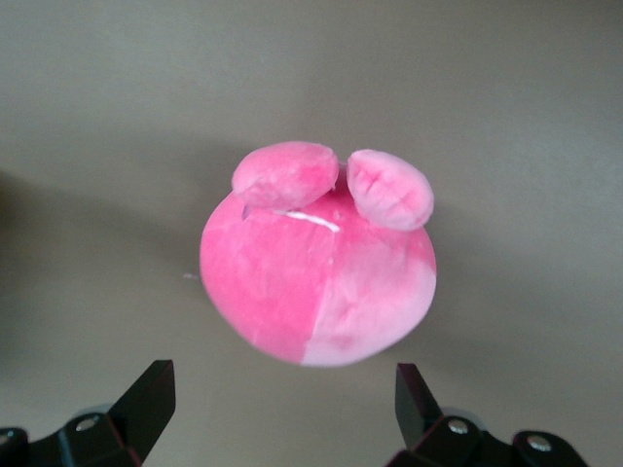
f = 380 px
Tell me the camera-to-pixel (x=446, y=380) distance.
around 39.8 centimetres

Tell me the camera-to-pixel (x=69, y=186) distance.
around 36.9 centimetres

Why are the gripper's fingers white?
They aren't white; the gripper's fingers are black.

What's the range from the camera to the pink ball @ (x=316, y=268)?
around 23.4 centimetres

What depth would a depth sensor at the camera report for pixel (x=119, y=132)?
around 35.5 centimetres

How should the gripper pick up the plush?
Close the jaws gently around its round body, since it looks soft and will squash.

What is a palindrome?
It is a word or phrase that reads the same forwards and backwards, such as "level".

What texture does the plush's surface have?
Soft, short and fuzzy

